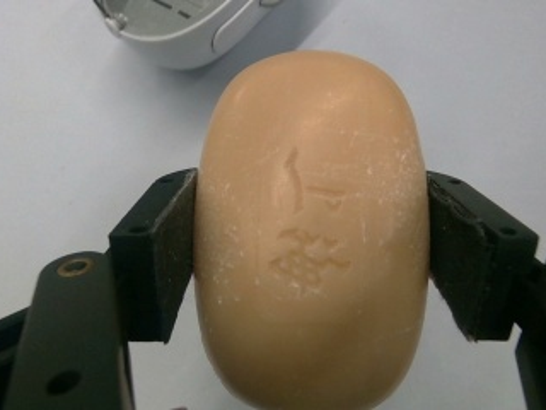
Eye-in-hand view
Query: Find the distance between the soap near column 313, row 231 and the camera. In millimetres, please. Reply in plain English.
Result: The camera is separated from the soap near column 313, row 231 by 81 millimetres.
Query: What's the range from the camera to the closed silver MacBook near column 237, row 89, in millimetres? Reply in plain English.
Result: There isn't a closed silver MacBook in this view.
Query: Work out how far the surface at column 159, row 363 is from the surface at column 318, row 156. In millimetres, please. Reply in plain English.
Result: distance from the surface at column 159, row 363 to the surface at column 318, row 156 is roughly 148 millimetres
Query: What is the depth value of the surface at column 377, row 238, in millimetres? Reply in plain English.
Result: The distance between the lens and the surface at column 377, row 238 is 83 millimetres.
